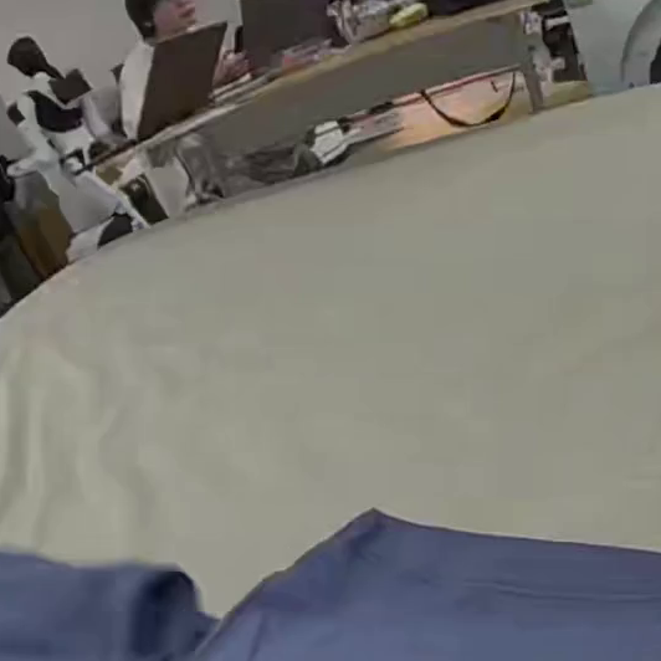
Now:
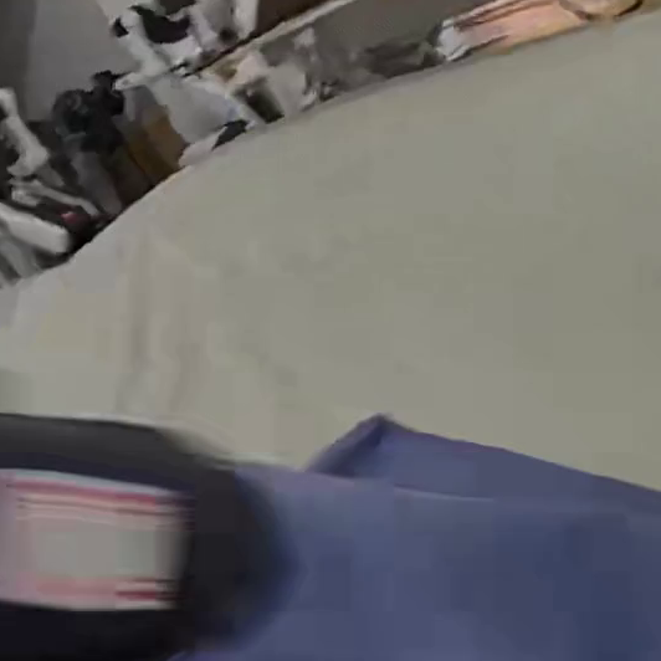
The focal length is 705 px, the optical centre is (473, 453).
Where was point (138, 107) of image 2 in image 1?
[29, 194]
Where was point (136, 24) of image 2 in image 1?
[30, 110]
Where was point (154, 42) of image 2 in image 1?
[47, 130]
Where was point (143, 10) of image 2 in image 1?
[38, 96]
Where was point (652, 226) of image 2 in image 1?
[453, 349]
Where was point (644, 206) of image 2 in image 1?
[450, 330]
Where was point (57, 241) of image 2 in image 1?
out of view
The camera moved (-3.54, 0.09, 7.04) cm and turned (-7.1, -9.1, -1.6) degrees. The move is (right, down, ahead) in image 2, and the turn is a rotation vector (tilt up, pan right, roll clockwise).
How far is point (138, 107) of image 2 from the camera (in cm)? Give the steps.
Same point in image 1: (29, 194)
Lens distortion: too large to triangulate
Estimated depth ≈ 415.0 cm
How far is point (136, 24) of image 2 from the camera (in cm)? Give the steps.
Same point in image 1: (30, 110)
Lens distortion: too large to triangulate
Estimated depth ≈ 300.9 cm
